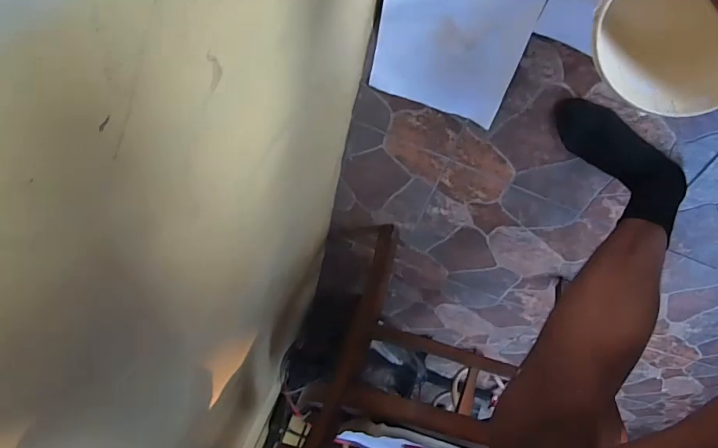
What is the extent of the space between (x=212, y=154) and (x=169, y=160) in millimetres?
65

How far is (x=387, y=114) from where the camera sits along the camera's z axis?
0.826 metres

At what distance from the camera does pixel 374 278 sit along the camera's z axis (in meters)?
0.997

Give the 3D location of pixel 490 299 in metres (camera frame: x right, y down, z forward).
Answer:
(0.328, 0.198, 1.191)

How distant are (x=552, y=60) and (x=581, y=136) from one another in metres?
0.124

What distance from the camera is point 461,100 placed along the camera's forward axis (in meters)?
0.731

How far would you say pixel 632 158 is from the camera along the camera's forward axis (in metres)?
0.632

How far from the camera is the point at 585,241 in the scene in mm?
881

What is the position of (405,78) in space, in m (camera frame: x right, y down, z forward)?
(0.070, -0.230, 0.739)

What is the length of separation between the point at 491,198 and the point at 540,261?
0.224 metres

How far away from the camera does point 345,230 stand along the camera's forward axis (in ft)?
3.870

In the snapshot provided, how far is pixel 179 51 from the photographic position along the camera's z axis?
25.0 centimetres

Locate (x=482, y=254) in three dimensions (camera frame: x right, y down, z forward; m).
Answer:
(0.270, 0.069, 1.045)

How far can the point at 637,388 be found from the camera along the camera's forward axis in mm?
1382

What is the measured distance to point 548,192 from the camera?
83.4cm
